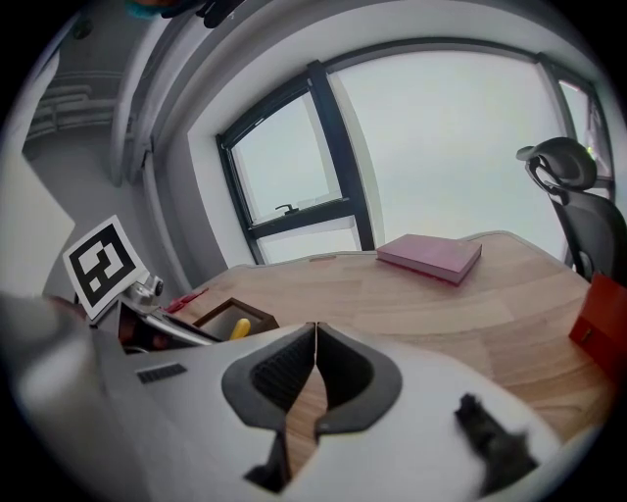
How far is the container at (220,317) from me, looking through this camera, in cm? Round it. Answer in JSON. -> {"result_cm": 20}
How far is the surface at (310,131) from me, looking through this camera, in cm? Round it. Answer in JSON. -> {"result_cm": 75}
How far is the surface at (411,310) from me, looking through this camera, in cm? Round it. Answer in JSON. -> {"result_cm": 21}
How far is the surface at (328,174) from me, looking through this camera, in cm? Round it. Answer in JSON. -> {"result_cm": 82}
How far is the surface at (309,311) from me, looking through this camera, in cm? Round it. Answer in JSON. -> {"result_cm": 30}
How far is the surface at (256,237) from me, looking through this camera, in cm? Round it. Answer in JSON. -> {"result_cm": 118}
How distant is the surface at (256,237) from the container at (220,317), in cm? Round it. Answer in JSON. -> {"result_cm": 106}
